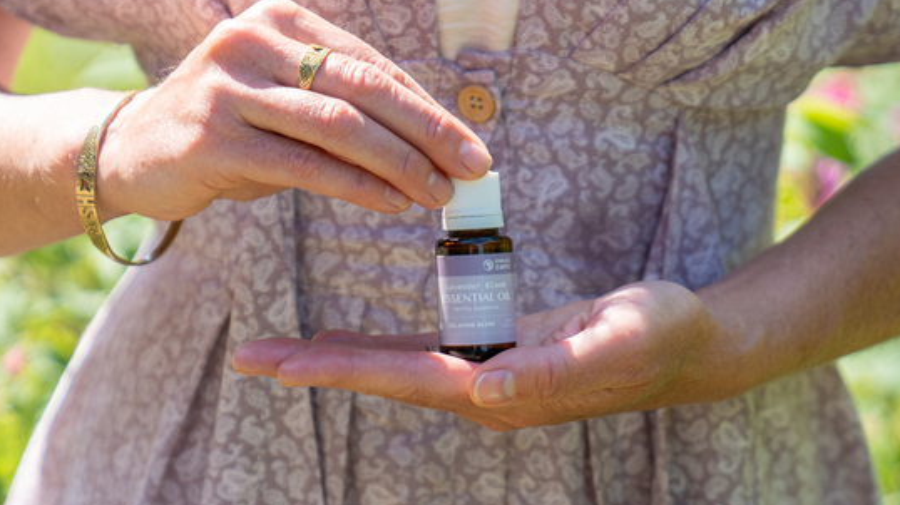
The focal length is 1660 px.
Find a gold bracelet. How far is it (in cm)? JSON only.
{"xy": [91, 193], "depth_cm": 59.4}
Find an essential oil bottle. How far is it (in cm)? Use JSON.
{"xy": [475, 273], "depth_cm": 60.5}
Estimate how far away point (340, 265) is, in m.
0.65
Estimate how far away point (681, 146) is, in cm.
65.8
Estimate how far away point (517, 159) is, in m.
0.64
